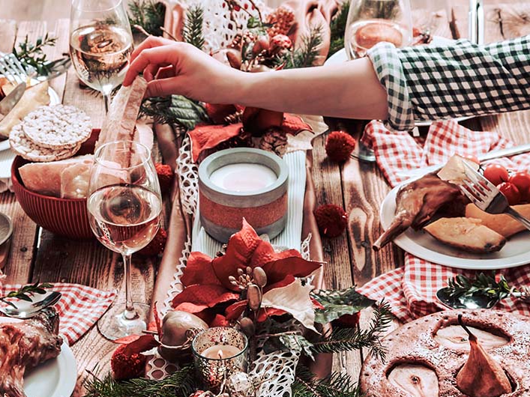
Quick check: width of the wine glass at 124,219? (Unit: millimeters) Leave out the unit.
75
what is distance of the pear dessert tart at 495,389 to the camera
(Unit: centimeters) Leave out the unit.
126.6
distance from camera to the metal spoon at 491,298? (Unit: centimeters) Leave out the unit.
142.5
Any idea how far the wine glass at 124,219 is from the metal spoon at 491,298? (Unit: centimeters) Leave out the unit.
43.2
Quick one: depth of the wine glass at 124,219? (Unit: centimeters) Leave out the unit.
137.2
